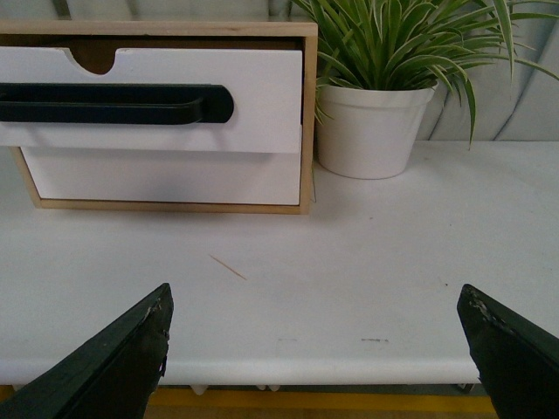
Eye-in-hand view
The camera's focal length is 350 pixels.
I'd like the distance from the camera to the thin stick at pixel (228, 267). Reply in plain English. About 347 millimeters from the camera.
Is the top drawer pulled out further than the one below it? Yes, it is.
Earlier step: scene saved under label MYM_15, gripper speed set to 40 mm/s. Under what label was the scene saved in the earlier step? MYM_15
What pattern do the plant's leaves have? The long green leaves have pale stripes running along them.
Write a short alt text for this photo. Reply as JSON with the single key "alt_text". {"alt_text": "A white tabletop with a small wooden-framed drawer unit and a potted plant at the back, seen between two dark gripper fingers."}
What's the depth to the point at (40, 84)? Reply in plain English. 303 millimeters, roughly.
